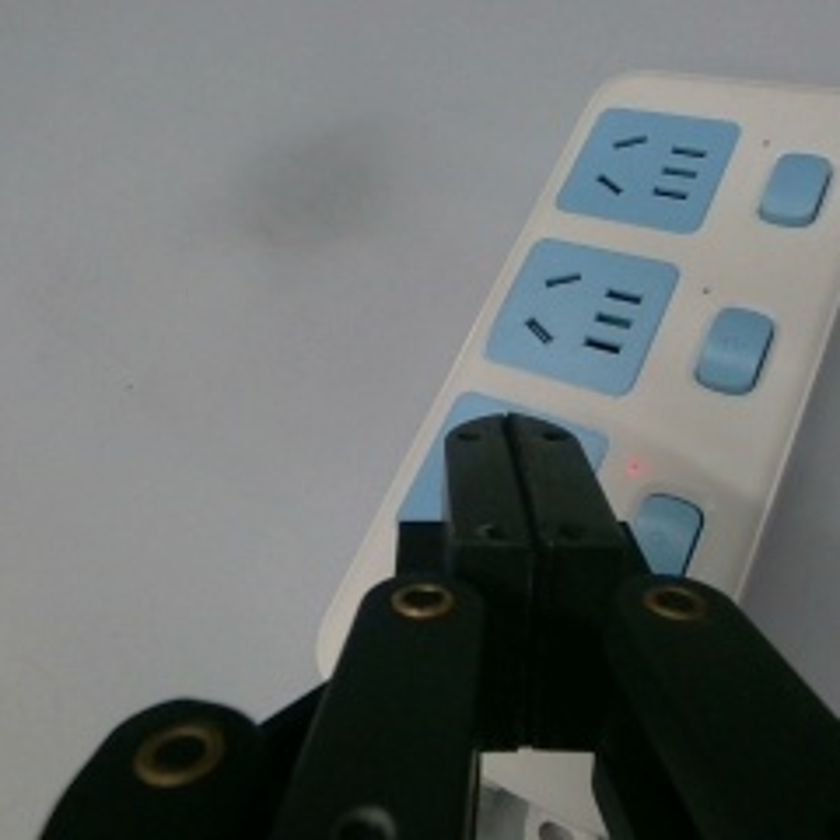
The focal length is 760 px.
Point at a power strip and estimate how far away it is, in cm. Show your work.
Position in the image: (652, 330)
Opposite edges: (476, 323), (780, 475)
Span in the image = √((780 − 476)² + (475 − 323)²) = 340 px
Real span ≈ 6.9 cm
Depth = focal length × real span ÷ span in the image = 760 × 6.9 ÷ 340 = 15.4 cm
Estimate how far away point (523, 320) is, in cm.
16.6
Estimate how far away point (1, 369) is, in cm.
25.1
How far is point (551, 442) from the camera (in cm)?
9.7
